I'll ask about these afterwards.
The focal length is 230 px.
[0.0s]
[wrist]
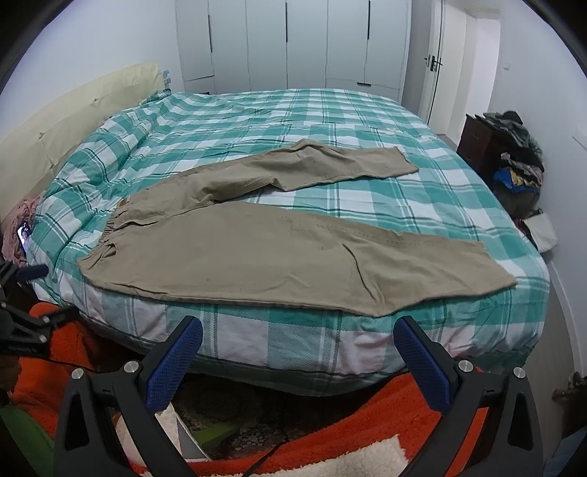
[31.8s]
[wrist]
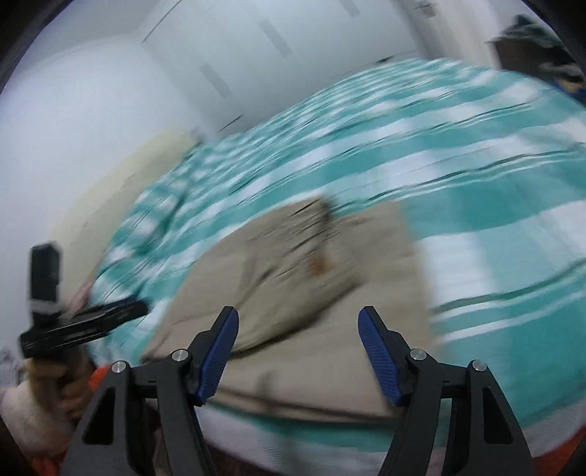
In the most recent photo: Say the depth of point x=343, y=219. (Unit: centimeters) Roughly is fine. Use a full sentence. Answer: The range from the camera to point x=343, y=219 is 25 centimeters.
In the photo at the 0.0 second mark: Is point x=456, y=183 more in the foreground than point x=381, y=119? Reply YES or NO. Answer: YES
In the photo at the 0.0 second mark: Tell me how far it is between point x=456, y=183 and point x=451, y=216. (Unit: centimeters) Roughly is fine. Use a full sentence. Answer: The 3D distance between point x=456, y=183 and point x=451, y=216 comes to 18 centimeters.
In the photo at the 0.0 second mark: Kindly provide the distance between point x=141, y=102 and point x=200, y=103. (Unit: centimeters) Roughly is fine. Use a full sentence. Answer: The distance from point x=141, y=102 to point x=200, y=103 is 45 centimeters.
